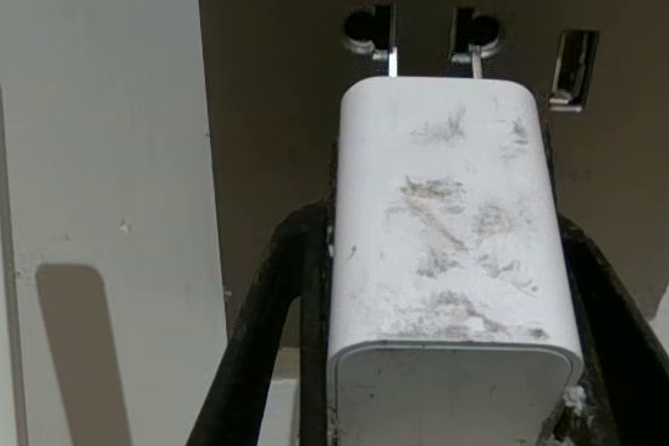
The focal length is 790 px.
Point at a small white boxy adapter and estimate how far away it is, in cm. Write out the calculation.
Location: (454, 350)
Opposite edges: (331, 301), (571, 301)
Size in the image = 571 − 331 = 240 px
Real size ≈ 2.9 cm
Distance from the camera = focal length × real size ÷ size in the image = 790 × 2.9 ÷ 240 = 9.5 cm
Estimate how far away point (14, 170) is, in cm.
14.6
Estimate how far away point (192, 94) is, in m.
0.137
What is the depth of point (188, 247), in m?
0.155
